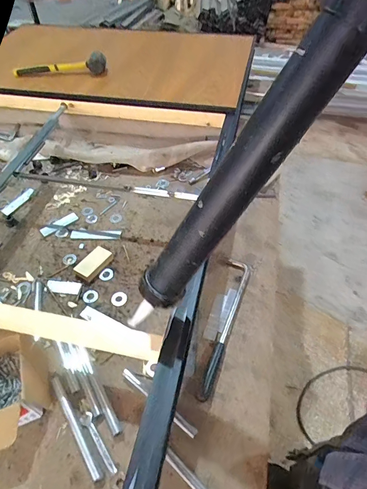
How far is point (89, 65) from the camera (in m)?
1.050
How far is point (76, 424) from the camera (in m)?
0.520
